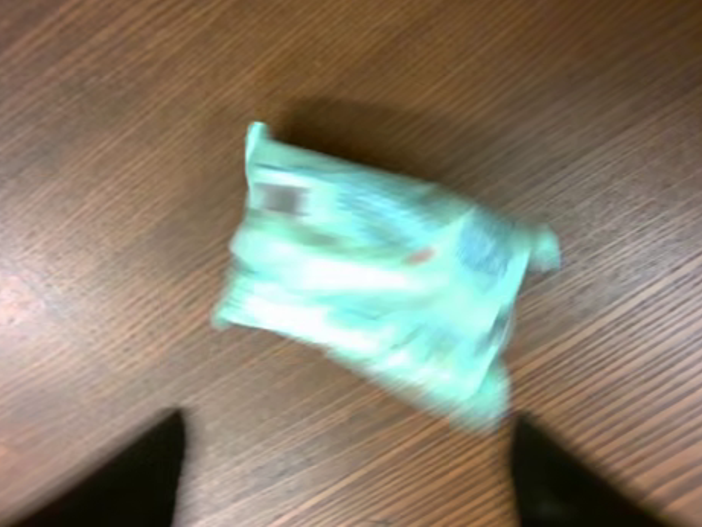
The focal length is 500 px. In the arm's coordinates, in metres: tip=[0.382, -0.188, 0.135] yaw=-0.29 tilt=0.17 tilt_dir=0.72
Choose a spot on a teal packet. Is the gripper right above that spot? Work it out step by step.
Teal packet: pixel (379, 267)
Spot straight below the gripper: (324, 262)
Offset right in the image ≈ 0.022 m
Offset up in the image ≈ -0.002 m
Image right, in the arm's axes = (cos(yaw), sin(yaw)) = (cos(-0.29), sin(-0.29)) = (0.958, -0.286)
Image up, in the arm's axes = (-sin(yaw), cos(yaw)) = (0.286, 0.958)
Move = offset right × image right + offset up × image up = 0.022 × (0.958, -0.286) + (-0.002) × (0.286, 0.958) = (0.021, -0.008) m
Target = tip + move = (0.382, -0.188) + (0.021, -0.008) = (0.403, -0.196) m
Distance to move = √(0.021² + (-0.008)²) = 0.022 m
Lined up (within 0.02 m)? 0.022 ≥ 0.02, so no
